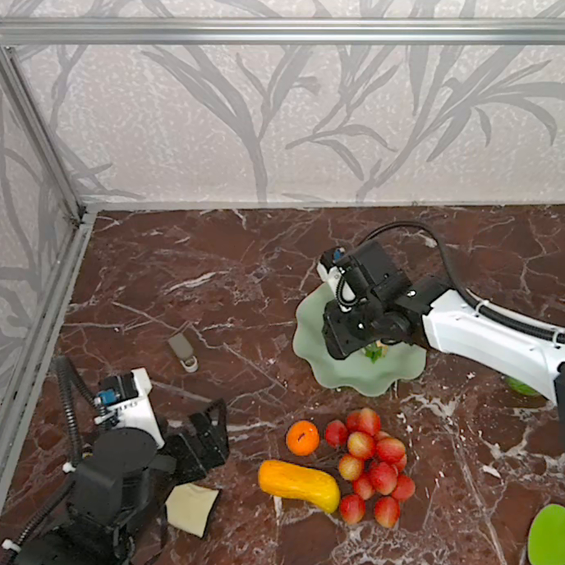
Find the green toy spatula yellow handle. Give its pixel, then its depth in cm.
(559, 535), 83.6 cm
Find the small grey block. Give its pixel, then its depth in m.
(183, 350), 0.986 m
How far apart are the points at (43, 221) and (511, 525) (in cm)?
99.1
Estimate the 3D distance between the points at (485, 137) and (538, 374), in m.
0.688
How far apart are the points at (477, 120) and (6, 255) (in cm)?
87.6
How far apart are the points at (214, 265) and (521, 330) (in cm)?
69.3
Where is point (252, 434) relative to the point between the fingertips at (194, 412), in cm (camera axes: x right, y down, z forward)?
5.1, 7.5, 16.8
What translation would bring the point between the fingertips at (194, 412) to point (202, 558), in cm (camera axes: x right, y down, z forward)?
-0.2, 21.1, 5.5
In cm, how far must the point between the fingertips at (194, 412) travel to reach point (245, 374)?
23.6
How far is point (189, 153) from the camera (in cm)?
117.5
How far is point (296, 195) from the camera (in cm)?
126.5
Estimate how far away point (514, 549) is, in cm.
82.5
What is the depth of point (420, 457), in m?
0.910
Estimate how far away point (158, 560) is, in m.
0.623
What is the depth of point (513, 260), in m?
1.157
